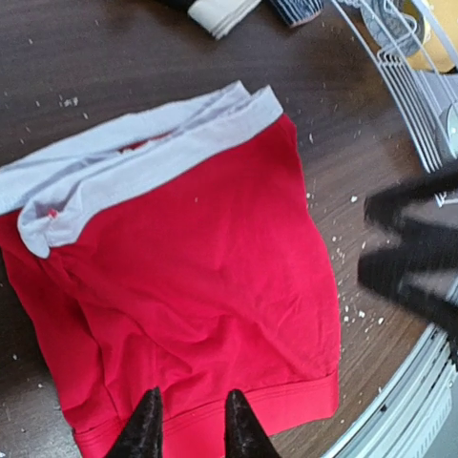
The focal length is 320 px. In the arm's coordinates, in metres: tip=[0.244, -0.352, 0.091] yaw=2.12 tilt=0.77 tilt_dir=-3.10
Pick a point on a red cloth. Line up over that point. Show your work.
Red cloth: at (194, 291)
Spot straight below the gripper: (138, 366)
Error right in the picture ≈ 0.031 m
Error up in the picture ≈ 0.041 m
Picture right, in the arm's axes = (cos(yaw), sin(yaw)) = (cos(2.12), sin(2.12)) = (-0.522, 0.853)
Picture up, in the arm's axes = (-sin(yaw), cos(yaw)) = (-0.853, -0.522)
Move = error right * picture right + error up * picture up = 0.031 * (-0.522, 0.853) + 0.041 * (-0.853, -0.522) = (-0.051, 0.005) m
Goal = tip + move = (0.244, -0.352) + (-0.051, 0.005) = (0.193, -0.347) m
Distance to move = sqrt((-0.051)^2 + 0.005^2) = 0.051 m
Lined up to begin with (within 0.02 m)? 0.051 >= 0.02, so no
